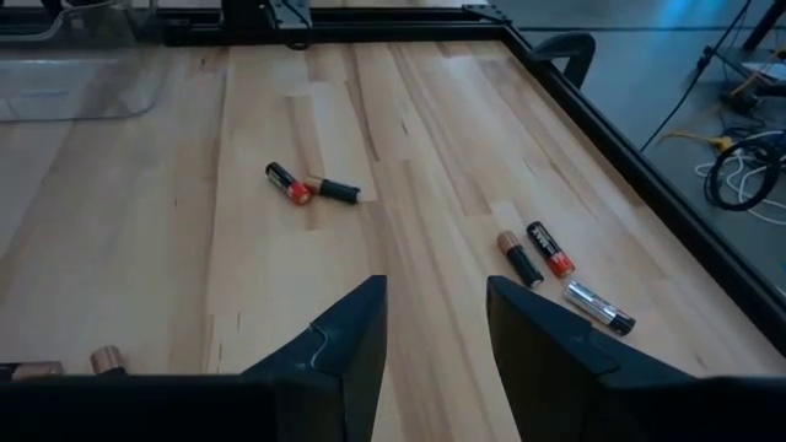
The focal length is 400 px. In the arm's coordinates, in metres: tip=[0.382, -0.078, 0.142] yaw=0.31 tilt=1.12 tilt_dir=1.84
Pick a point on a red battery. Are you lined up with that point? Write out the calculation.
Red battery: at (549, 251)
Going straight down, the gripper lands: below the image
Offset right in the image: about 0.119 m
Offset up in the image: about 0.137 m
Image right, in the arm's axes = (cos(yaw), sin(yaw)) = (cos(0.31), sin(0.31)) = (0.952, 0.305)
Image up, in the arm's axes = (-sin(yaw), cos(yaw)) = (-0.305, 0.952)
Move = offset right * image right + offset up * image up = 0.119 * (0.952, 0.305) + 0.137 * (-0.305, 0.952) = (0.072, 0.167) m
Goal = tip + move = (0.382, -0.078) + (0.072, 0.167) = (0.454, 0.089) m
Distance to move = sqrt(0.072^2 + 0.167^2) = 0.182 m
Lined up (within 0.02 m)? 0.182 >= 0.02, so no
